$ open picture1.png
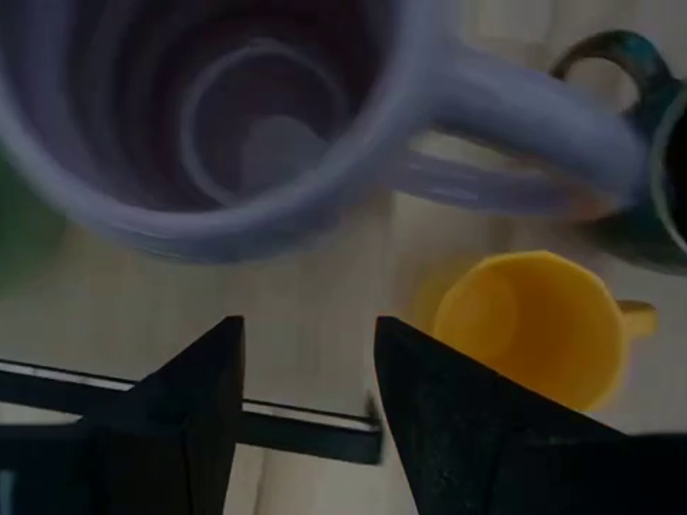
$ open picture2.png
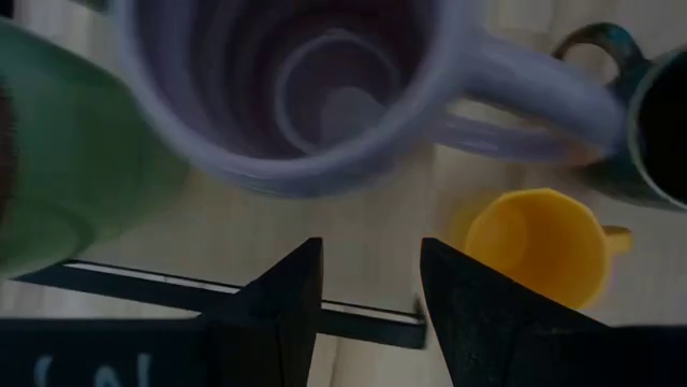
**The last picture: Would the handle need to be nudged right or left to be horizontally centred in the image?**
Left.

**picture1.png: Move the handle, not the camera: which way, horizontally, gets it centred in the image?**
Left.

